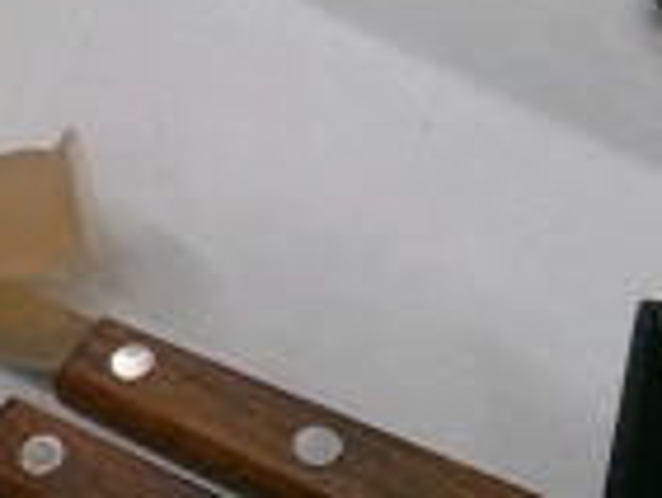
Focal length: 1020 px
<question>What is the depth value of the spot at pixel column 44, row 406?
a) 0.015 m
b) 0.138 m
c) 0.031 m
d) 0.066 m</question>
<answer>b</answer>
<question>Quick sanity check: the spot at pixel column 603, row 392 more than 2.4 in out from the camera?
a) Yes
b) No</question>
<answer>a</answer>
